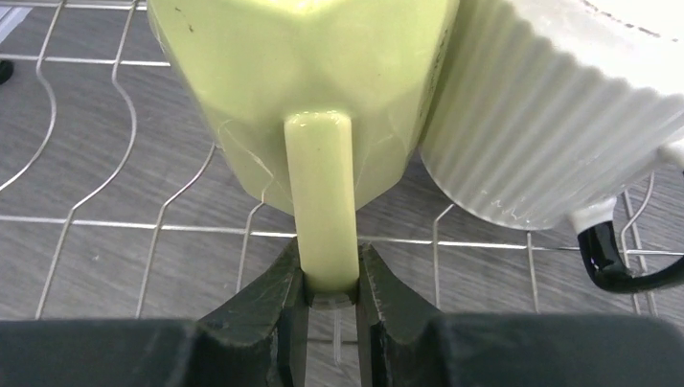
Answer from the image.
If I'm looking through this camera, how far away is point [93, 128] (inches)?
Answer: 9.5
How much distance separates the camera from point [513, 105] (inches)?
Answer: 4.3
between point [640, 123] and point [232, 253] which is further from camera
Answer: point [232, 253]
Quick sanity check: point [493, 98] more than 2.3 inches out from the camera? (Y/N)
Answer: Y.
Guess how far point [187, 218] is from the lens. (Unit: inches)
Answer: 8.6
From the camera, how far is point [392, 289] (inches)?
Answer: 3.8
